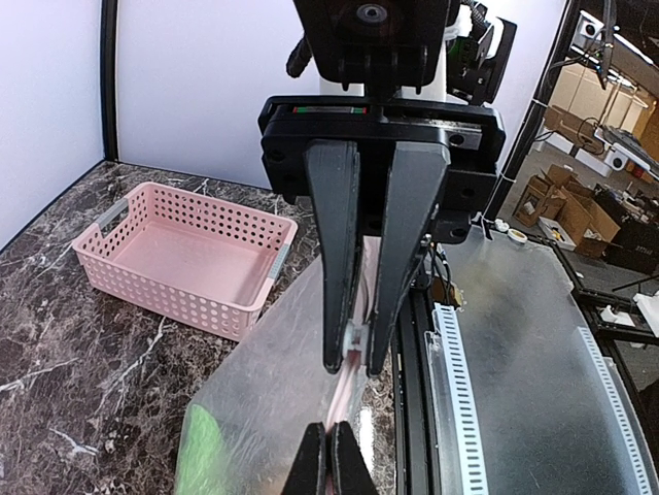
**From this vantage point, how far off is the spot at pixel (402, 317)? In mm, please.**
559mm

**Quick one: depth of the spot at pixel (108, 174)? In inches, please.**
28.4in

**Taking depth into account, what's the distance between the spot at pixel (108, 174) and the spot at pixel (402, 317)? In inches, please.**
28.1in

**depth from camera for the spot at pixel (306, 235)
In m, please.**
0.682m

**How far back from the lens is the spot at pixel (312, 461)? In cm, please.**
7.0cm

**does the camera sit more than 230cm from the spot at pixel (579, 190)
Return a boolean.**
True

